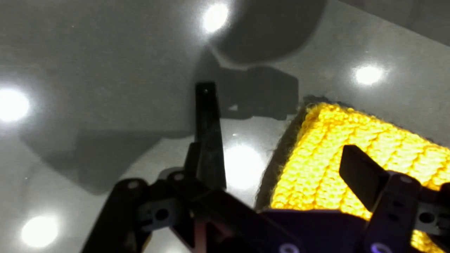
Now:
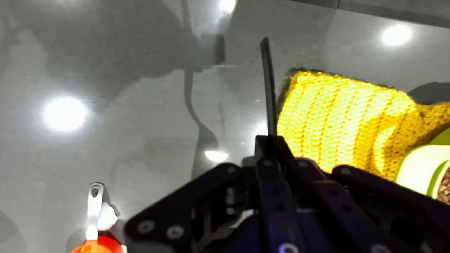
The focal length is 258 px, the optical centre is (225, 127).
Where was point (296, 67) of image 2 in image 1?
[315, 94]
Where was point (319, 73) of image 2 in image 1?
[350, 109]
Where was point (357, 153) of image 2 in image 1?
hidden
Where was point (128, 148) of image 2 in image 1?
[19, 189]
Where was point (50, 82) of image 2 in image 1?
out of view
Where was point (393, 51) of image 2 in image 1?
[447, 93]
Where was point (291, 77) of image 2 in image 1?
[309, 109]
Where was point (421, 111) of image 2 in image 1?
out of view
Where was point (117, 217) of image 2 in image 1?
out of view
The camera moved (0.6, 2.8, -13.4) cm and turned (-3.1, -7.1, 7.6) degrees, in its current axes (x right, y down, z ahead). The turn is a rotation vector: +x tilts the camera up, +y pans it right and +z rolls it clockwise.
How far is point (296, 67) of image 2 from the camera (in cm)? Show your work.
Match in image 1: (315, 94)
Lens distortion: small
Corrected for the turn = (315, 94) rotated by (3.1, 7.1, -7.6) degrees = (347, 63)
Parallax in x = 347 − 296 = 51 px
Pixels from centre = 347 − 225 = 122 px
Depth = (focal length × move right − pixels from centre × move ahead) / parallax = (258 × 0.6 − 122 × (-13.4)) / 51 = (154.8 − (-1634.8)) / 51 = 1789.6 / 51 = 35.1 cm
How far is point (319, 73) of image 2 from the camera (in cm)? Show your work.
Match in image 1: (350, 109)
Lens distortion: small
Corrected for the turn = (350, 109) rotated by (3.1, 7.1, -7.6) degrees = (388, 73)
Parallax in x = 388 − 319 = 69 px
Pixels from centre = 388 − 225 = 163 px
Depth = (focal length × move right − pixels from centre × move ahead) / parallax = (258 × 0.6 − 163 × (-13.4)) / 69 = (154.8 − (-2184.2)) / 69 = 2339 / 69 = 33.9 cm
